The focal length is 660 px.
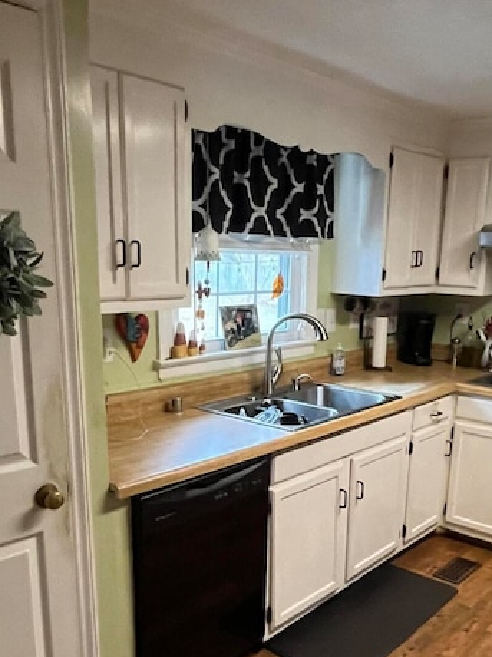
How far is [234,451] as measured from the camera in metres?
2.20

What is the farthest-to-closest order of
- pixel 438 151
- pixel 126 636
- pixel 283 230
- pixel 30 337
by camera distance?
pixel 438 151
pixel 283 230
pixel 126 636
pixel 30 337

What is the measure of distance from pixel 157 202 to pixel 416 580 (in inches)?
85.0

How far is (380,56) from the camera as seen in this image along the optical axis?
2.63 meters

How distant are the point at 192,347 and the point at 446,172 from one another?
1.89m

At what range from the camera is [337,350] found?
3.59m

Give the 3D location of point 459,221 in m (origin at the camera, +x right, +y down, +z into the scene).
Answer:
(1.19, -0.58, 3.73)

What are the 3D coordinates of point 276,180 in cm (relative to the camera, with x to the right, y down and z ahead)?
(14, -65, 306)

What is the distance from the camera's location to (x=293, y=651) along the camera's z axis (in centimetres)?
249

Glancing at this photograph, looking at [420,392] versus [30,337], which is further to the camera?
[420,392]

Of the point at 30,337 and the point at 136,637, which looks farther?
the point at 136,637

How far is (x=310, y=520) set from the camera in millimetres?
2584

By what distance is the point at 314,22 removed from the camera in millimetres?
2297

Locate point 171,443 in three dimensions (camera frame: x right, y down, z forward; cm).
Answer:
(-26, 41, 229)

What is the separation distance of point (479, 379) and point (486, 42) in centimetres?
179

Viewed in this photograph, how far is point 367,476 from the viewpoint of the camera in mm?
2888

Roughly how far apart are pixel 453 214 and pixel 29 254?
2773 mm

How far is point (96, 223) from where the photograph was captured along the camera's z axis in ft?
6.46

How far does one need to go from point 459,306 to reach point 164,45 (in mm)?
2498

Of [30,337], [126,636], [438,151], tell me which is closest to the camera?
[30,337]

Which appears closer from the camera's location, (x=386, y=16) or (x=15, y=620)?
(x=15, y=620)

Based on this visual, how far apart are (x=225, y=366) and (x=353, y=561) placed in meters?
1.07

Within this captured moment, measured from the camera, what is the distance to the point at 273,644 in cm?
253
